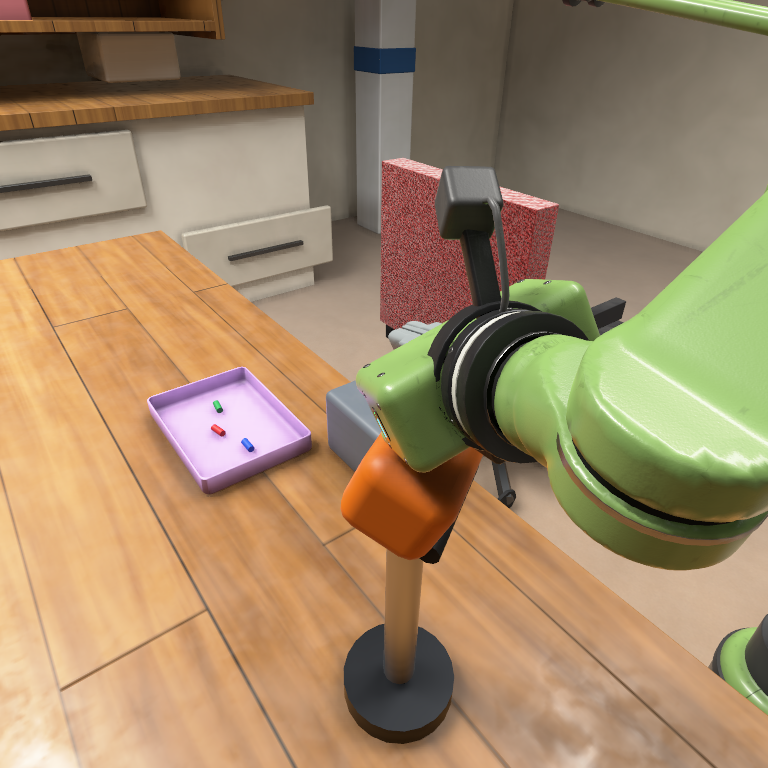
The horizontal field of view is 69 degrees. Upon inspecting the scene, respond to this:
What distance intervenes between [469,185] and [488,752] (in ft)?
1.52

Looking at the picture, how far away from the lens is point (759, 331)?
0.15 m

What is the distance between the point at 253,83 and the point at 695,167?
267.0 cm

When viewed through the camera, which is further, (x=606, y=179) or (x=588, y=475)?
(x=606, y=179)

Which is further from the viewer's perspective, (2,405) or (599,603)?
(2,405)

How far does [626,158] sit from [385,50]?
1783mm

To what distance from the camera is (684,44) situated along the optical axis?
129.97 inches

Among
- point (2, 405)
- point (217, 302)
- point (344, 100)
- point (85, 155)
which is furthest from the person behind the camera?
point (344, 100)

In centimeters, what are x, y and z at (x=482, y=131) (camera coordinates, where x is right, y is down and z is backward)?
(78.6, -201.5, -447.7)

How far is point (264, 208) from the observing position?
2.70 m

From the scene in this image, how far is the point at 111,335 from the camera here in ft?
3.47

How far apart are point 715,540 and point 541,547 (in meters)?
0.54

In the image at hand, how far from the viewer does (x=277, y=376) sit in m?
0.95

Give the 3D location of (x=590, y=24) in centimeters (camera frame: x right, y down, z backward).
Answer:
(136.2, -237.2, -370.1)

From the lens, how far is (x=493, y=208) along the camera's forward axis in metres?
0.22

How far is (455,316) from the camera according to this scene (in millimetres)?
251

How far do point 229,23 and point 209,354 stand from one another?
2.83 m

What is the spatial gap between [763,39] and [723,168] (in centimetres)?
65.6

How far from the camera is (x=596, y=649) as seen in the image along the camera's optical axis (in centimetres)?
55.0

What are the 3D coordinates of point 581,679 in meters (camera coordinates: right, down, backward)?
(0.185, 0.277, -0.525)

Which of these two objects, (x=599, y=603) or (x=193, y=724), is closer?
(x=193, y=724)

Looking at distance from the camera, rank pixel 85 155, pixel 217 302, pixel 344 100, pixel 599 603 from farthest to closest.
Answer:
pixel 344 100 → pixel 85 155 → pixel 217 302 → pixel 599 603

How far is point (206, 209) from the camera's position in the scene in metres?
2.53
